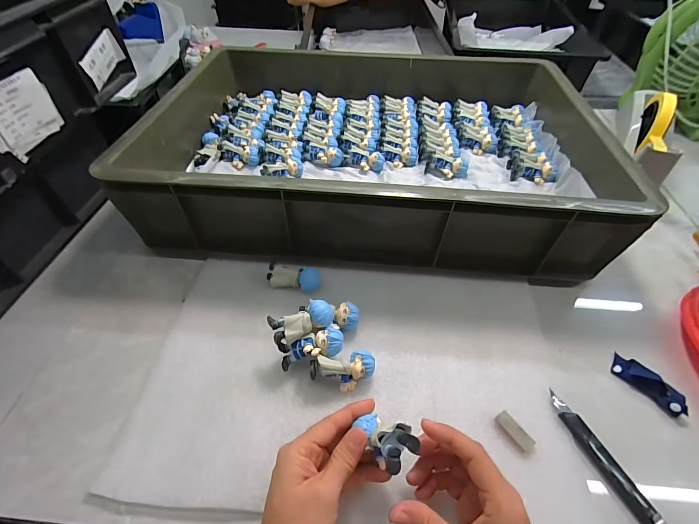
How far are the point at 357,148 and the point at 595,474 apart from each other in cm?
47.2

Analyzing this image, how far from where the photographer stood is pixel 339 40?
98.4 centimetres

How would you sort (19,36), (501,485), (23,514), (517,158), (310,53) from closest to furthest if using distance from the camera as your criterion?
1. (501,485)
2. (23,514)
3. (19,36)
4. (517,158)
5. (310,53)

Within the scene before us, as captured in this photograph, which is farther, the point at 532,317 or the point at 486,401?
the point at 532,317

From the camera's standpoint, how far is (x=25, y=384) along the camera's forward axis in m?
0.35

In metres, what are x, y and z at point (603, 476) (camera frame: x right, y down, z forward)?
(0.214, 0.181, 0.293)

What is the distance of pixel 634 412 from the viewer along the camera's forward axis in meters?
0.33

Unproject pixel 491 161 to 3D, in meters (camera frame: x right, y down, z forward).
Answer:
(0.229, -0.163, 0.561)

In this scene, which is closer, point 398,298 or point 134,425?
point 134,425

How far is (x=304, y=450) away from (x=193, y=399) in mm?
136

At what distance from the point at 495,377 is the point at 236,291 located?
0.30 meters

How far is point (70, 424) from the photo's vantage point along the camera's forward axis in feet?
1.07

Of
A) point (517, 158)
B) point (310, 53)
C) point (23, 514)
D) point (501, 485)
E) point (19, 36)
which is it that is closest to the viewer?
point (501, 485)

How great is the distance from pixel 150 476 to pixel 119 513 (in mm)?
33

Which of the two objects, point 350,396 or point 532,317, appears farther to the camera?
point 532,317

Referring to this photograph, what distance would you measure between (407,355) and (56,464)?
33.1 cm

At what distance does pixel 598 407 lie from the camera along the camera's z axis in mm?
337

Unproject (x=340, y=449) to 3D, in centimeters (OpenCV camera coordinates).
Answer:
(-0.7, 14.1, 26.2)

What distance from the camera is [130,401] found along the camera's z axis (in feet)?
1.09

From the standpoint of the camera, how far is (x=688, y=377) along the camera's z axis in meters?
0.36

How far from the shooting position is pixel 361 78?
25.31 inches

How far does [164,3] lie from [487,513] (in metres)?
0.92

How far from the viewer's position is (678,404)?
324 millimetres
